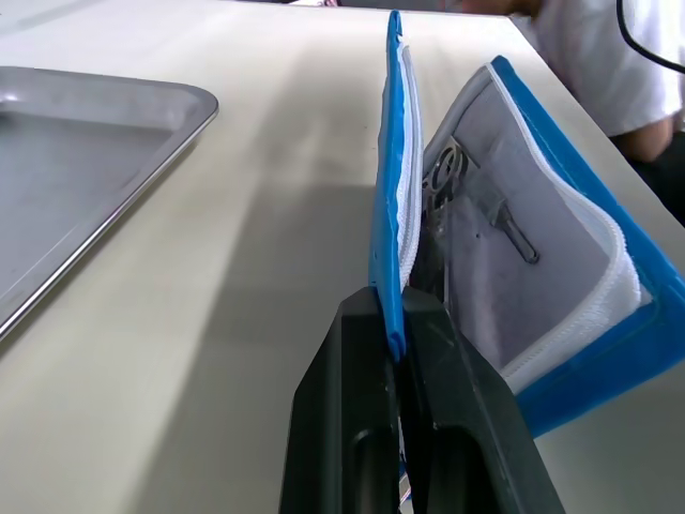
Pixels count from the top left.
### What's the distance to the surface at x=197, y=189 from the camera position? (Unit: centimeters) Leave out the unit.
24

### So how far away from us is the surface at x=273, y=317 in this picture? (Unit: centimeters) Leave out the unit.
16

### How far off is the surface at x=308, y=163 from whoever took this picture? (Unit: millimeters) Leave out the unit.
258

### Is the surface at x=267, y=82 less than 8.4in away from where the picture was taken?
No.

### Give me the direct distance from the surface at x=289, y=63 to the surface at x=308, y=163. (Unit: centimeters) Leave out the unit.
20

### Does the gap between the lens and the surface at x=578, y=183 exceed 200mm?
No.

